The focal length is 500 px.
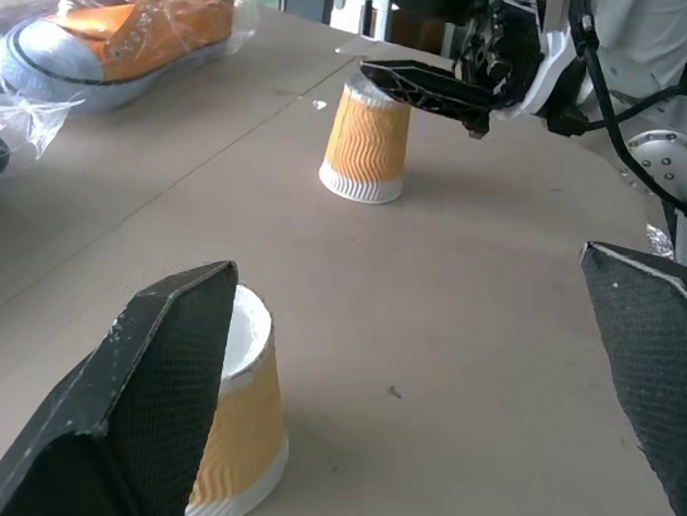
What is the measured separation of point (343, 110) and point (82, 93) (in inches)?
8.54

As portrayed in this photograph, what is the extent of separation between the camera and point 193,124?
1.481 ft

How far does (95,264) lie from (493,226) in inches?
11.32

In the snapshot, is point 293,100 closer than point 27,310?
No

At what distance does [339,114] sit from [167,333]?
0.32 metres

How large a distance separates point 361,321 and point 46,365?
16.6 cm

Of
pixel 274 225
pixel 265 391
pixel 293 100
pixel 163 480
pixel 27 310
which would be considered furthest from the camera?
pixel 293 100

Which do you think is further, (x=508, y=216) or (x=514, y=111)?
(x=508, y=216)

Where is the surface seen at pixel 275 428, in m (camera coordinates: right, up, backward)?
(-0.027, -0.069, -0.205)

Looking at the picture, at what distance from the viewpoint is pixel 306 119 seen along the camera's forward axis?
19.31 inches

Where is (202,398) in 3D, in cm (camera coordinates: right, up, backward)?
(-2.3, -2.3, -8.2)

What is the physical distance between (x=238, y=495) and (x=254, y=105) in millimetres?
388

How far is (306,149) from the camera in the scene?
44.8 centimetres

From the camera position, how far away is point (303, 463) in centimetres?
22.9

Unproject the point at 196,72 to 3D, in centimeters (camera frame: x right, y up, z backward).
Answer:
(-15.8, 19.9, -53.4)

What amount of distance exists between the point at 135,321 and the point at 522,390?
0.25 metres

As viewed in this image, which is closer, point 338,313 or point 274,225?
point 338,313

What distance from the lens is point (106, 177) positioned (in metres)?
0.38

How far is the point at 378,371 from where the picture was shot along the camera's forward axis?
275mm

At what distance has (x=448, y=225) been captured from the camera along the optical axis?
390 mm

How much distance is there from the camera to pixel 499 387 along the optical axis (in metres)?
0.28

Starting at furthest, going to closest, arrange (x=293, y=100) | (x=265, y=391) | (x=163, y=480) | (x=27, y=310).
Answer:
(x=293, y=100)
(x=27, y=310)
(x=265, y=391)
(x=163, y=480)

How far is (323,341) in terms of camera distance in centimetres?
28.6
